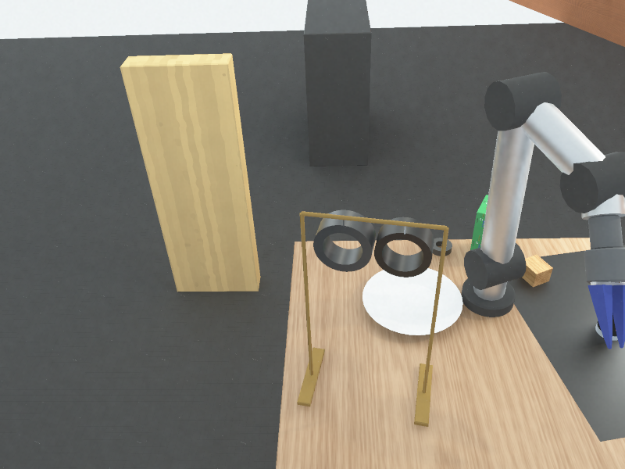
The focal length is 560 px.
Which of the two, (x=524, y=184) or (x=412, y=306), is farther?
(x=412, y=306)

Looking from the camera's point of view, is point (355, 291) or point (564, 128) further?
point (355, 291)

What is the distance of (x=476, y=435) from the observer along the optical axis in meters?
1.17

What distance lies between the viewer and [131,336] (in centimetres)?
242.6

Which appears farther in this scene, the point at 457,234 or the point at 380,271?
the point at 457,234

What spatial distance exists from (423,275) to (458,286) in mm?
100

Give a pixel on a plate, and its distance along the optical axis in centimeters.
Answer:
(412, 302), 148.1 centimeters

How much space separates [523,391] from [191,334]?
5.042 ft

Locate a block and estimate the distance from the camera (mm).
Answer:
(537, 271), 1492 mm

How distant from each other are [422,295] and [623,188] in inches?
22.62

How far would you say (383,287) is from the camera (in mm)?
1523

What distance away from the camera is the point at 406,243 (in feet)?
5.51

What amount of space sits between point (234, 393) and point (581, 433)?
4.387ft

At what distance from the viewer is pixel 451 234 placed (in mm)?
2900

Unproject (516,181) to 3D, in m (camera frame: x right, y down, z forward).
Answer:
(0.445, -0.115, 1.225)

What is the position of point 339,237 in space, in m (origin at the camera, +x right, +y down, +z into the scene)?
(0.140, 0.014, 2.915)

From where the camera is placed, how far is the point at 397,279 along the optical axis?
154.5 cm

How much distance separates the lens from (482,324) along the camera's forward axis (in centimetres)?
141.7

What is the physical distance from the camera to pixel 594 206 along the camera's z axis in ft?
3.55
